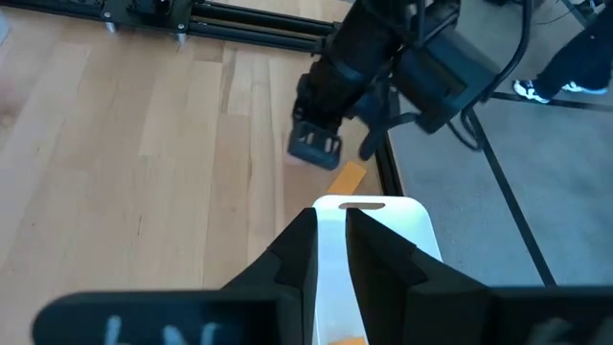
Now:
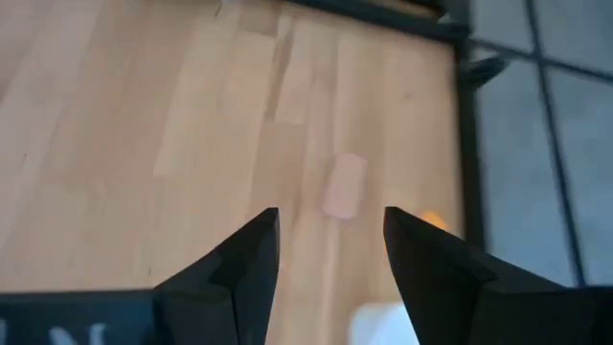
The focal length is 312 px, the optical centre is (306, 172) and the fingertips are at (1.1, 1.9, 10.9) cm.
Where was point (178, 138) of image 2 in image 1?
[155, 130]
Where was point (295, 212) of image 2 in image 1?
[249, 172]
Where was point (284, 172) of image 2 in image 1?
[238, 145]
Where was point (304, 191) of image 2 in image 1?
[253, 157]
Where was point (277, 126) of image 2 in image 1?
[229, 117]
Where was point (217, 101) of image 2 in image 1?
[182, 105]
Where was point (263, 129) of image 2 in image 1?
[219, 120]
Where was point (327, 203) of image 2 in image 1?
[273, 162]
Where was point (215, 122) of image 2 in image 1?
[182, 118]
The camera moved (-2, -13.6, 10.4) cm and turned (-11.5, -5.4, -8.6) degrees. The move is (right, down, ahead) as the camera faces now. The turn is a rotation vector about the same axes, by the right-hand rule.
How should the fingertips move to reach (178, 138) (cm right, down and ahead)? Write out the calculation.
Match in image 1: (155, 130)
Lens distortion: small
With the camera's turn undone = (155, 130) rotated by (11.5, 5.4, 8.6) degrees = (195, 46)
Disparity in y = 46 - 138 = -92 px
Pixels from centre = 46 - 172 = -126 px
Depth = (focal length · move down - pixels from centre · move ahead) / disparity = (312 · (-13.6) - (-126) · 10.4) / (-92) = (-4243.2 - (-1310.4)) / (-92) = -2932.8 / (-92) = 31.9 cm
Right of the camera = (x - centre x) · depth / focal length = (178 - 306) · 31.9 / 312 = -13.1 cm
Down from the camera = (y - centre y) · depth / focal length = (138 - 172) · 31.9 / 312 = -3.5 cm
Offset = (right, down, depth) - fingertips = (-13.1, -3.5, 31.9) - (1.1, 1.9, 10.9) = (-14.2, -5.4, 21.0) cm
Is that point where the fingertips would close? no
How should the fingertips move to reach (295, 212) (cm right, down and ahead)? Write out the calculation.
Match in image 1: (249, 172)
Lens distortion: small
With the camera's turn undone = (249, 172) rotated by (11.5, 5.4, 8.6) degrees = (283, 103)
Disparity in y = 103 - 212 = -109 px
Pixels from centre = 103 - 172 = -69 px
Depth = (focal length · move down - pixels from centre · move ahead) / disparity = (312 · (-13.6) - (-69) · 10.4) / (-109) = (-4243.2 - (-717.6)) / (-109) = -3525.6 / (-109) = 32.3 cm
Right of the camera = (x - centre x) · depth / focal length = (295 - 306) · 32.3 / 312 = -1.1 cm
Down from the camera = (y - centre y) · depth / focal length = (212 - 172) · 32.3 / 312 = 4.1 cm
Offset = (right, down, depth) - fingertips = (-1.1, 4.1, 32.3) - (1.1, 1.9, 10.9) = (-2.2, 2.2, 21.4) cm
Is that point where the fingertips would close? no
